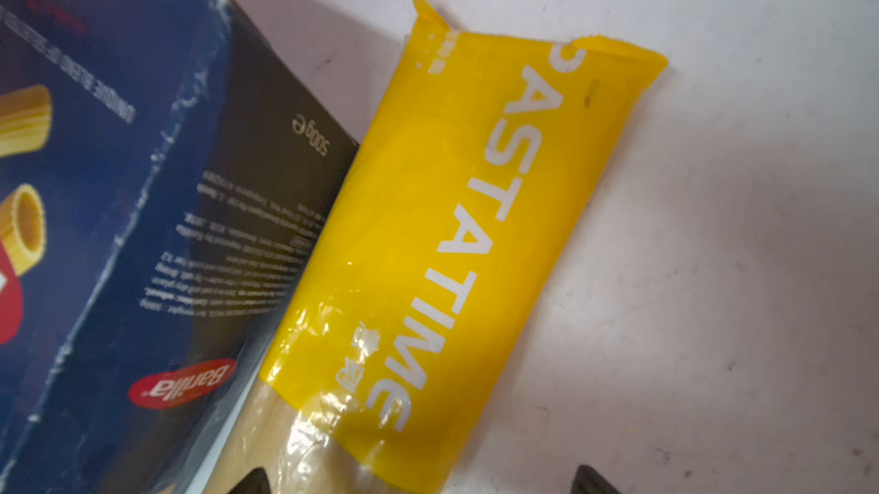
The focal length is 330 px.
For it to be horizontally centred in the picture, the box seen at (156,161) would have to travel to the right.
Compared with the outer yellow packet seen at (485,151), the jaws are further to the left in the image.
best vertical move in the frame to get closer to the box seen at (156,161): up
